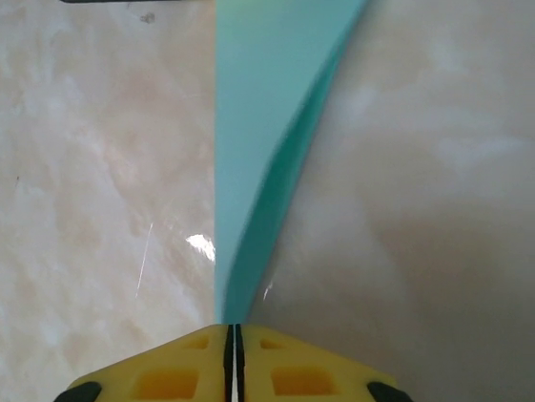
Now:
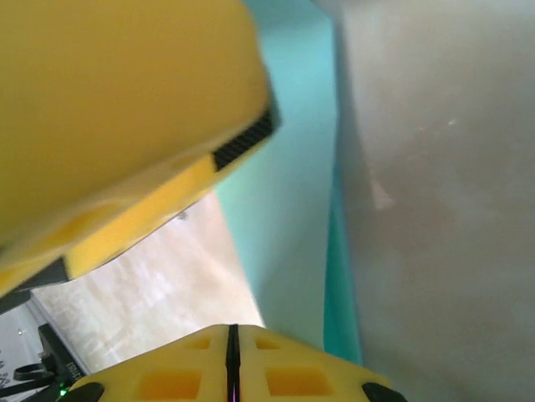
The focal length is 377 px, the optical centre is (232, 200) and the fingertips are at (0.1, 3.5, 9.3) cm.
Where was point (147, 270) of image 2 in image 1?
[51, 71]
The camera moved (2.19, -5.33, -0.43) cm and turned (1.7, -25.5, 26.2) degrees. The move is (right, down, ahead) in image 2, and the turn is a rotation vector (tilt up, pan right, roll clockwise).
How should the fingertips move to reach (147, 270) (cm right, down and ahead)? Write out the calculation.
Match in image 1: (51, 71)
Lens distortion: small
Without the rotation = (51, 71) rotated by (-1.7, 25.5, -26.2) degrees = (197, 144)
Disparity in y = 144 - 270 = -126 px
Pixels from centre = 144 - 200 = -56 px
Depth = (focal length * move down - pixels from centre * move ahead) / disparity = (377 * (-5.33) - (-56) * (-0.43)) / (-126) = (-2009.41 - 24.08) / (-126) = -2033.49 / (-126) = 16.1 cm
Right of the camera = (x - centre x) * depth / focal length = (147 - 232) * 16.1 / 377 = -3.6 cm
Down from the camera = (y - centre y) * depth / focal length = (270 - 200) * 16.1 / 377 = 3.0 cm
From the fingertips = (right, down, depth) - fingertips = (-3.6, 3.0, 16.1) - (0.1, 3.5, 9.3) = (-3.7, -0.5, 6.8) cm
Between the fingers? no
